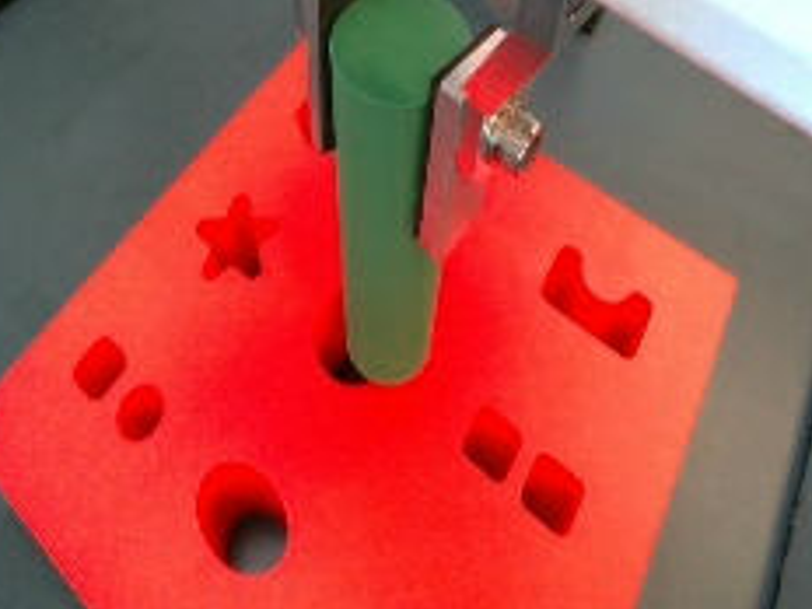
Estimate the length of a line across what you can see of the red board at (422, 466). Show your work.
Actual size: about 23.6 cm
Opposite edges: (64, 312), (649, 564)
Size in the image = sqrt((649 - 64)^2 + (564 - 312)^2) = 637 px
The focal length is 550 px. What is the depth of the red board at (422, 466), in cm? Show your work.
Depth = focal length * actual size / size in the image = 550 * 23.6 / 637 = 20.4 cm
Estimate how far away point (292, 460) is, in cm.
20.2
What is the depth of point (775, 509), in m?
0.237
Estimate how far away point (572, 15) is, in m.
0.101
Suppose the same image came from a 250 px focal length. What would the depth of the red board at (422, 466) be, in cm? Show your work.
Depth = focal length * actual size / size in the image = 250 * 23.6 / 637 = 9.3 cm
